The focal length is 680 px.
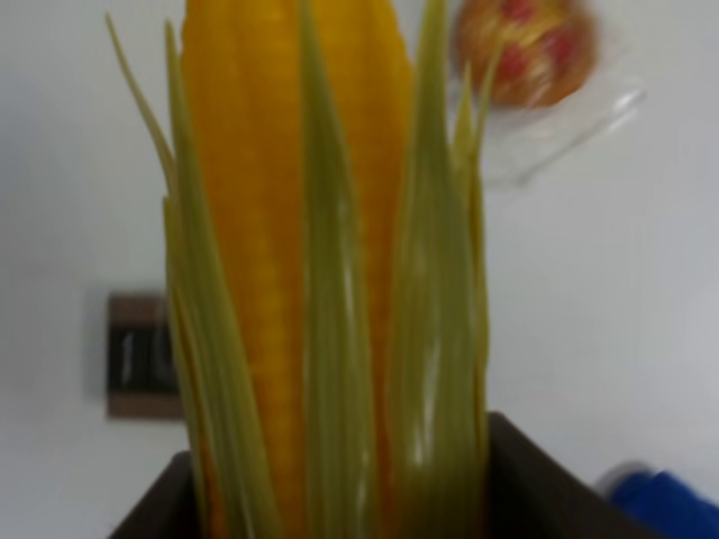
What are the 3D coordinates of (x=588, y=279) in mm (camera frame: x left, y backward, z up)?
(-119, -367, -3)

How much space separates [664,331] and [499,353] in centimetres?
8.6

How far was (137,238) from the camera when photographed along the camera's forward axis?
1.276 ft

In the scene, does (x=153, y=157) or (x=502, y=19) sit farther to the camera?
(x=153, y=157)

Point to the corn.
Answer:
[325, 281]

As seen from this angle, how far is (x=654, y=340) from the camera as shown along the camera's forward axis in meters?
0.364

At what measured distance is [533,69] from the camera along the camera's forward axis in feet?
1.063

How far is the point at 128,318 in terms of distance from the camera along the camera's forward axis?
0.355 meters

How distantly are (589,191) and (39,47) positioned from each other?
12.49 inches

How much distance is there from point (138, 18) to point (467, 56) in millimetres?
191

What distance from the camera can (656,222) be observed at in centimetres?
36.3

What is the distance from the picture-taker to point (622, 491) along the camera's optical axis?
0.359m

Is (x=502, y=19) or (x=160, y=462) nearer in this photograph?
(x=502, y=19)

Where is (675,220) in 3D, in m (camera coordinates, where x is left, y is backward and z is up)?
(-0.163, -0.362, 0.028)

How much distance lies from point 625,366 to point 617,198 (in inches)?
3.54

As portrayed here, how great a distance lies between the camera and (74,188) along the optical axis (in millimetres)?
391

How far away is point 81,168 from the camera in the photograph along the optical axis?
0.391m

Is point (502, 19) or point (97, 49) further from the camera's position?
point (97, 49)
